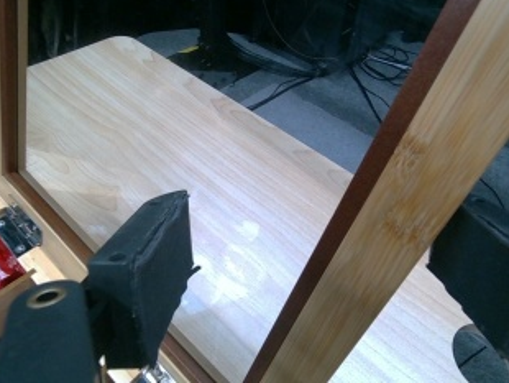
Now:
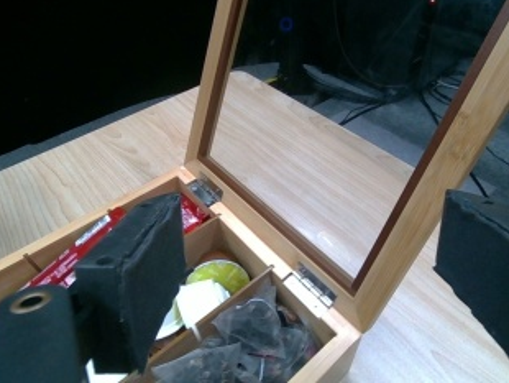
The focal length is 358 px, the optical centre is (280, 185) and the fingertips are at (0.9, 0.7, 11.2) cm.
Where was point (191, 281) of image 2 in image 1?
out of view
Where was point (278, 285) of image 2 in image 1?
out of view
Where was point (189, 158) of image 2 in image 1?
out of view
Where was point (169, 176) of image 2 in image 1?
out of view
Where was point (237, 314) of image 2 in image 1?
out of view
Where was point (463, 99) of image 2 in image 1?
[413, 113]
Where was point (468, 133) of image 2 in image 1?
[425, 189]
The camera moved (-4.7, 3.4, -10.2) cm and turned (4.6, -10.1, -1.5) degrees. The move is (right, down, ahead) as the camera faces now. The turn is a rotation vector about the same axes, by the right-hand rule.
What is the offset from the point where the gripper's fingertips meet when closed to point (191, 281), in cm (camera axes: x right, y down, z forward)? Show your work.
Match in image 1: out of view, so can't triangulate
Estimated depth ≈ 28.4 cm
Right of the camera = (x - centre x) × depth / focal length = (191 - 280) × 28.4 / 358 = -7.1 cm
Down from the camera = (y - centre y) × depth / focal length = (281 - 185) × 28.4 / 358 = 7.6 cm
From the fingertips = (right, down, depth) - fingertips = (-7.1, 7.6, 28.4) - (0.9, 0.7, 11.2) = (-8.0, 6.9, 17.2) cm
If I closed now, would that point be between the fingertips? no
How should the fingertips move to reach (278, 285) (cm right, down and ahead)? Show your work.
Match in image 1: out of view, so can't triangulate
Estimated depth ≈ 26.8 cm
Right of the camera = (x - centre x) × depth / focal length = (278 - 280) × 26.8 / 358 = -0.1 cm
Down from the camera = (y - centre y) × depth / focal length = (285 - 185) × 26.8 / 358 = 7.5 cm
From the fingertips = (right, down, depth) - fingertips = (-0.1, 7.5, 26.8) - (0.9, 0.7, 11.2) = (-1.0, 6.8, 15.6) cm
If I closed now, would that point be between the fingertips? no
